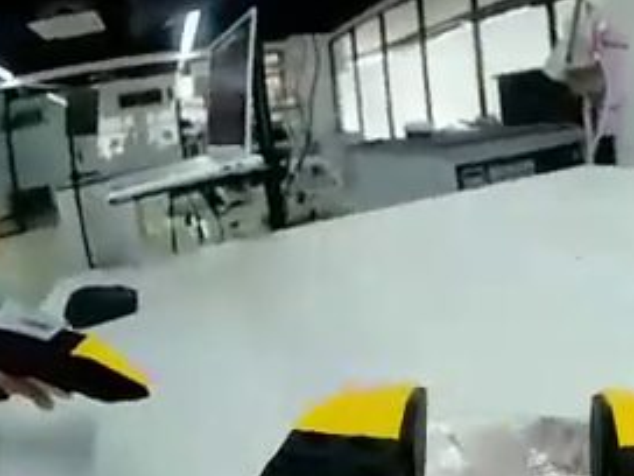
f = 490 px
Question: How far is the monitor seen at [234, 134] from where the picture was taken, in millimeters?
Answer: about 858 mm

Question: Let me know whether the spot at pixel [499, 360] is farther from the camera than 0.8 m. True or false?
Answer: false

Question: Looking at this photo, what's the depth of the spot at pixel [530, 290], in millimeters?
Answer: about 440 mm

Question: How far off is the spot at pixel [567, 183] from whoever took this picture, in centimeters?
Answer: about 93.6 cm

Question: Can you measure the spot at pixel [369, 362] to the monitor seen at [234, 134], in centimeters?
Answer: about 58.9 cm

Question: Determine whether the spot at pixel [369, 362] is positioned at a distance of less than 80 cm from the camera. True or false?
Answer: true

